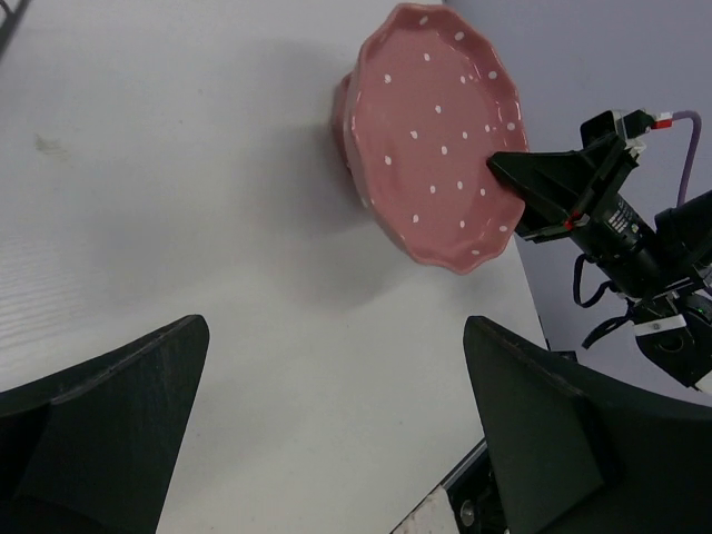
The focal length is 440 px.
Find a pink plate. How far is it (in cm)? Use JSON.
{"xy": [431, 106], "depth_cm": 33.2}
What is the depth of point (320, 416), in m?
0.428
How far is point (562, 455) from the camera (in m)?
0.082
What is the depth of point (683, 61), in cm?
56.7
